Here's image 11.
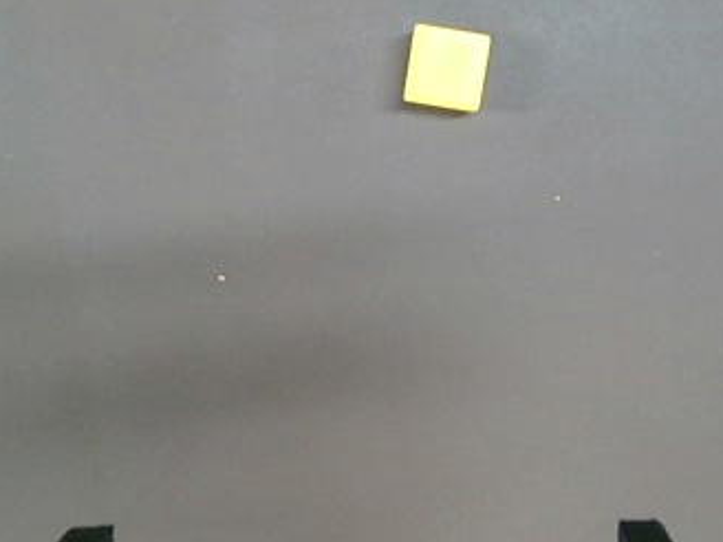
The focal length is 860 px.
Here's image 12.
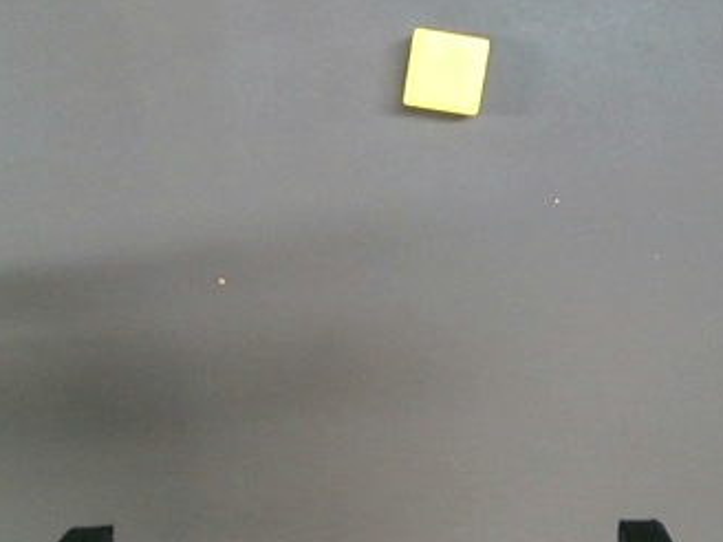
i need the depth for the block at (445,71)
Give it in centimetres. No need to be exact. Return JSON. {"value_cm": 54}
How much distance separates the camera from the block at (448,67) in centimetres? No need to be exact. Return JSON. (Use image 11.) {"value_cm": 54}
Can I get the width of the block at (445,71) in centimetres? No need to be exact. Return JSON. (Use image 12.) {"value_cm": 5}
